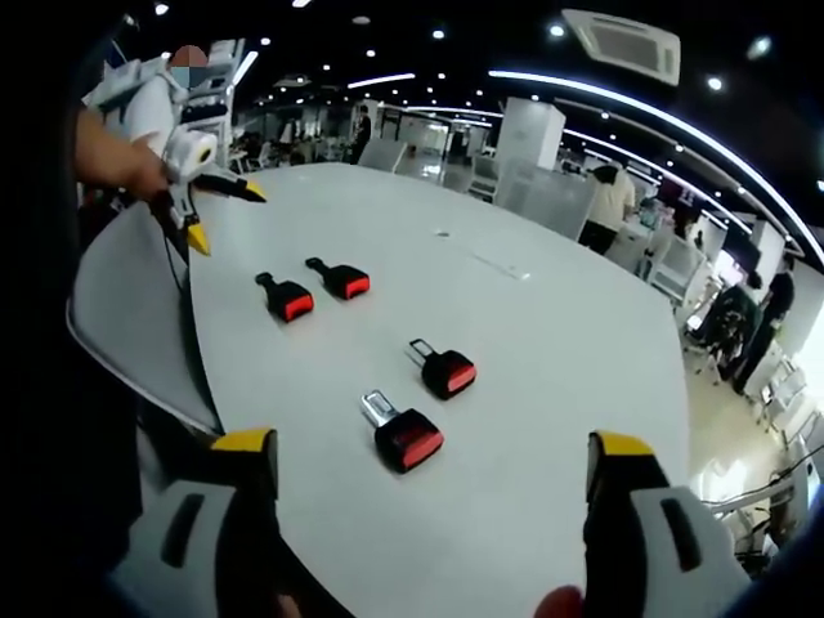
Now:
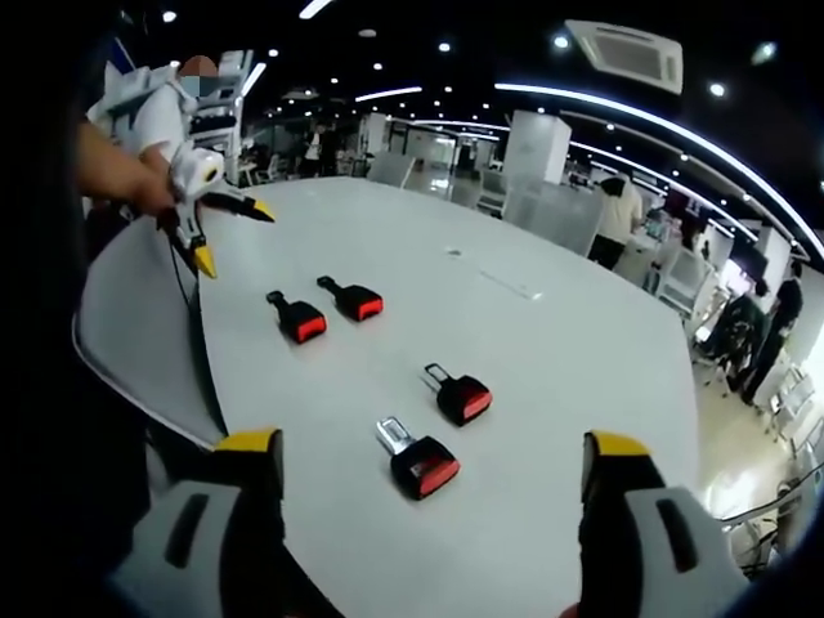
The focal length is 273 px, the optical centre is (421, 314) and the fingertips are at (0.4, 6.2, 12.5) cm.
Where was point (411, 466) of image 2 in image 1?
[394, 438]
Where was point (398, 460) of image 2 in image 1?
[382, 432]
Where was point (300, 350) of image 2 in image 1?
[287, 329]
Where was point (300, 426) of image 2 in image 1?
[287, 403]
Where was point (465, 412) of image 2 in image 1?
[449, 386]
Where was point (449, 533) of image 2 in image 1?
[434, 506]
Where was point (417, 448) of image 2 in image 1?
[401, 420]
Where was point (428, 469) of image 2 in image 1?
[411, 440]
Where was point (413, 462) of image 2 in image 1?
[397, 434]
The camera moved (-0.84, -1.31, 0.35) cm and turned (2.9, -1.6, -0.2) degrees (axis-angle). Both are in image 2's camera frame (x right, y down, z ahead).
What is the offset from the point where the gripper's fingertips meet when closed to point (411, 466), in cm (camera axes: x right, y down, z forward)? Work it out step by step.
In image 1: (394, 438)
Lens distortion: too large to triangulate
Estimated depth ≈ 20.4 cm
Right of the camera ≈ -0.8 cm
Down from the camera ≈ 12.8 cm
Offset = (right, down, depth) - fingertips = (-0.8, 12.8, 20.4) - (0.4, 6.2, 12.5) = (-1.2, 6.6, 7.9) cm
Would closing now pinch that exact spot? no
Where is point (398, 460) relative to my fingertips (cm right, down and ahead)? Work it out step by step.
In image 1: (382, 432)
Lens distortion: too large to triangulate
Estimated depth ≈ 21.1 cm
Right of the camera ≈ -2.0 cm
Down from the camera ≈ 12.5 cm
Offset = (right, down, depth) - fingertips = (-2.0, 12.5, 21.1) - (0.4, 6.2, 12.5) = (-2.4, 6.3, 8.6) cm
Would closing now pinch that exact spot? no
